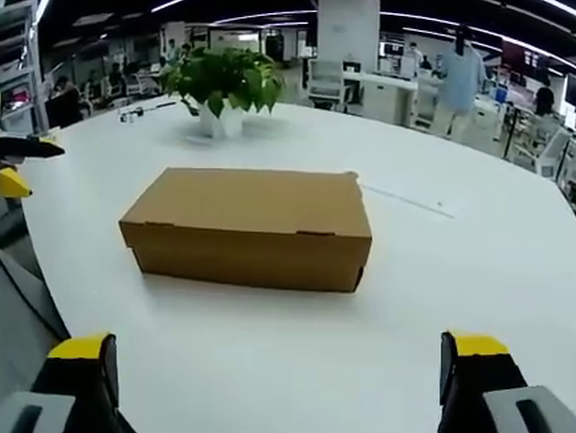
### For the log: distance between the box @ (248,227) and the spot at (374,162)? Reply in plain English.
About 50.2cm, straight-line.

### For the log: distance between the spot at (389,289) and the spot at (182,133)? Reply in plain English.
About 85.2cm, straight-line.

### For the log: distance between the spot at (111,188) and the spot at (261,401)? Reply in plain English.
About 57.1cm, straight-line.

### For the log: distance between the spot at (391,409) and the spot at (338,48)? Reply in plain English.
About 602.2cm, straight-line.

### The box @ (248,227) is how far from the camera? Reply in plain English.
It's 29.4cm away.

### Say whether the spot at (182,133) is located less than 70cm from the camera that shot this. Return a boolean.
false

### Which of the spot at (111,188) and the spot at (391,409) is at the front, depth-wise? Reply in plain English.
the spot at (391,409)

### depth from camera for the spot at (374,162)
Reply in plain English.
Around 69.1cm.

